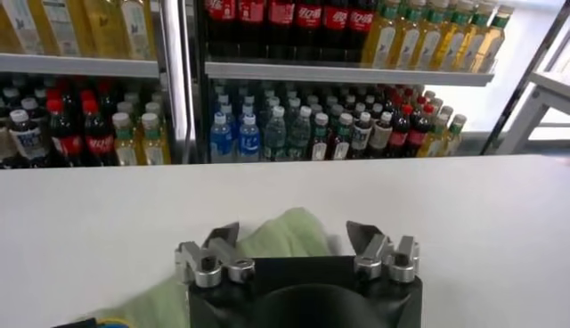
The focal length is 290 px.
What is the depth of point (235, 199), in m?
0.247
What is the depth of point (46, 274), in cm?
17.5
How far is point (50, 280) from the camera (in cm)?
17.2
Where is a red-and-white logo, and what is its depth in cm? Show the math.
Position in the image: (361, 17)
Edge pixels: (349, 18), (371, 22)
Size in the image = sqrt((371 - 349)^2 + (22 - 18)^2) = 22 px
Actual size ≈ 6.0 cm
Depth = focal length * actual size / size in the image = 290 * 6.0 / 22 = 79.1 cm
